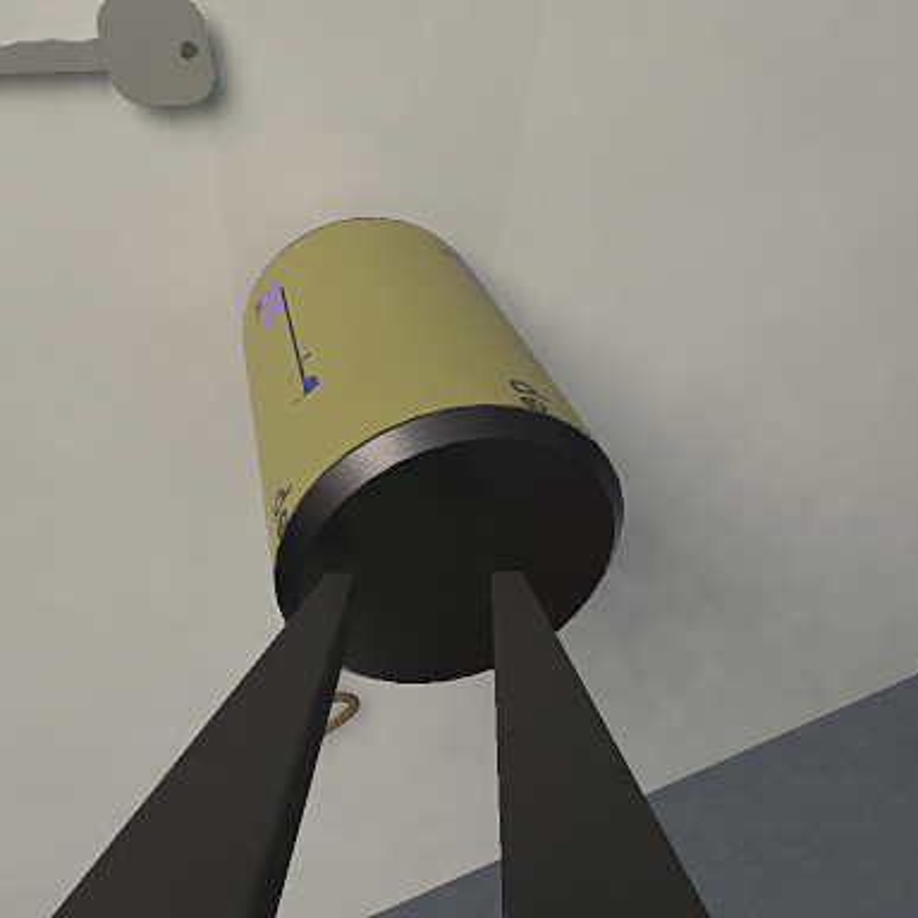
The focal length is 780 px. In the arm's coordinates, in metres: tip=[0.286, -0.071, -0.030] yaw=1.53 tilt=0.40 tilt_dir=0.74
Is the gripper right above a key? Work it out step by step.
Key: at (118, 51)
Spot straight below the gripper: (415, 556)
Offset right in the picture ≈ -0.041 m
Offset up in the picture ≈ 0.072 m
Picture right, in the arm's axes = (cos(yaw), sin(yaw)) = (cos(1.53), sin(1.53)) = (0.041, 0.999)
Picture up, in the arm's axes = (-sin(yaw), cos(yaw)) = (-0.999, 0.041)
Move = offset right · picture right + offset up · picture up = -0.041 · (0.041, 0.999) + 0.072 · (-0.999, 0.041) = (-0.074, -0.038) m
New position = tip + move = (0.286, -0.071) + (-0.074, -0.038) = (0.212, -0.109) m
Length of the move = √((-0.074)² + (-0.038)²) = 0.083 m
Lined up (within 0.02 m)? 0.083 ≥ 0.02, so no
